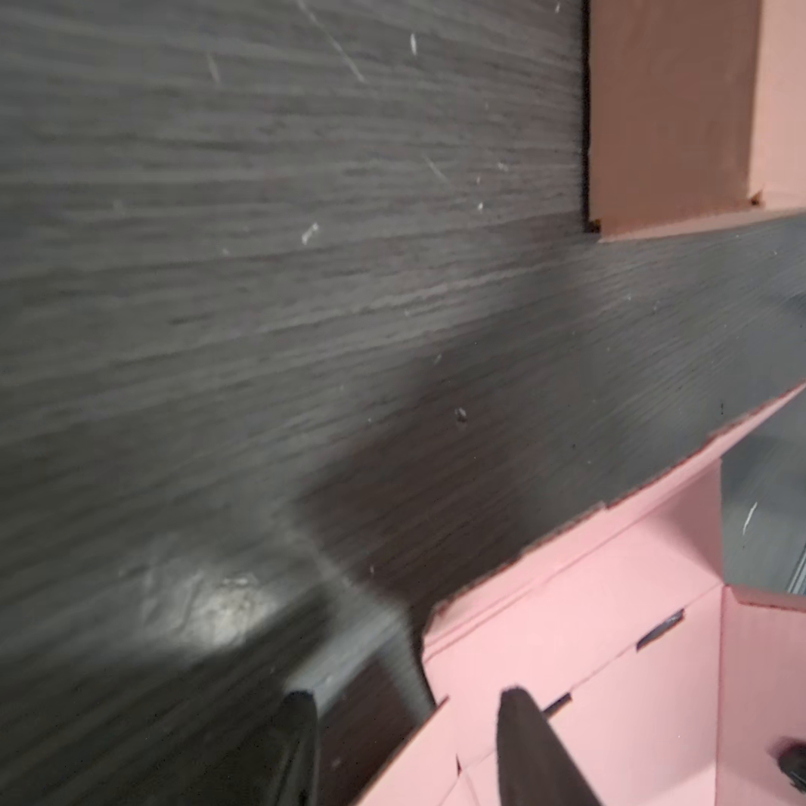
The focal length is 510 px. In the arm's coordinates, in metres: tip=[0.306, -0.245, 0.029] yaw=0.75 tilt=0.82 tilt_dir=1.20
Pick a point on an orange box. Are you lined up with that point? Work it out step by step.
Orange box: pixel (725, 83)
Spot straight below the gripper: (341, 682)
Offset right in the image ~ 0.080 m
Offset up in the image ~ 0.120 m
Image right, in the arm's axes = (cos(yaw), sin(yaw)) = (cos(0.75), sin(0.75)) = (0.732, 0.682)
Image up, in the arm's axes = (-sin(yaw), cos(yaw)) = (-0.682, 0.732)
Move = offset right * image right + offset up * image up = 0.080 * (0.732, 0.682) + 0.120 * (-0.682, 0.732) = (-0.023, 0.142) m
Goal = tip + move = (0.306, -0.245) + (-0.023, 0.142) = (0.283, -0.103) m
Distance to move = sqrt((-0.023)**2 + 0.142**2) = 0.144 m
Lined up (within 0.02 m)? 0.144 >= 0.02, so no
